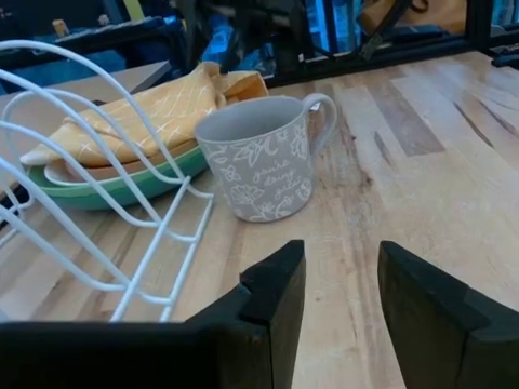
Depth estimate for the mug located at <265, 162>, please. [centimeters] 29.5 centimeters
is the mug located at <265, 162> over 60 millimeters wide yes
